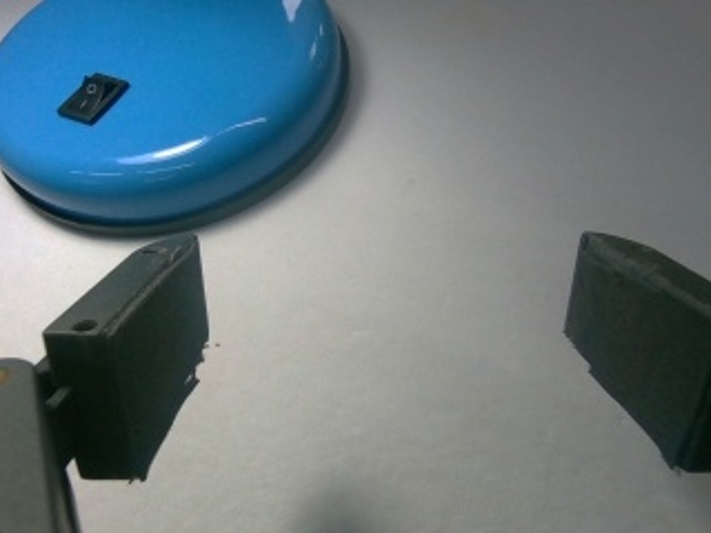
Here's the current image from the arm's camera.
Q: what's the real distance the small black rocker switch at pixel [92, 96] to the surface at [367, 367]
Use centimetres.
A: 13.0
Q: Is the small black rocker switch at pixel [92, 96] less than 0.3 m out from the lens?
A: Yes
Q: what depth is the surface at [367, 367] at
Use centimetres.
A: 13.7
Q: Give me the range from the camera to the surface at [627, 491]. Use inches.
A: 4.6
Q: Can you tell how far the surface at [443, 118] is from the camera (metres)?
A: 0.183
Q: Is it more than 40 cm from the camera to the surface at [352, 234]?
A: No
